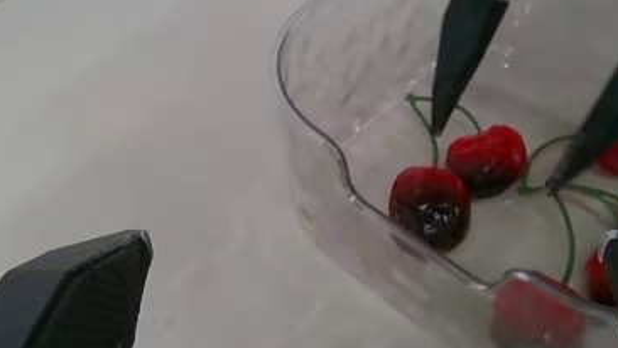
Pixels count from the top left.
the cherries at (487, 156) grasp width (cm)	2.8
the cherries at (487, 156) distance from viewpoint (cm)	25.0
